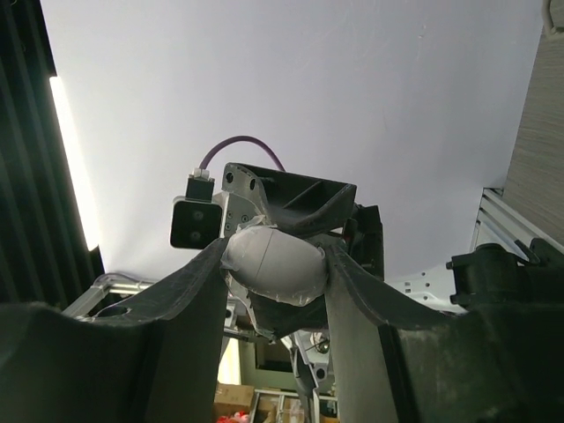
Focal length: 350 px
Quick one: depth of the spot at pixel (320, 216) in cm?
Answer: about 18.5 centimetres
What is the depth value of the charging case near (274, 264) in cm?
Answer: about 12.6 centimetres
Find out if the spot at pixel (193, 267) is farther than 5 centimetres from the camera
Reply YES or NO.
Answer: YES
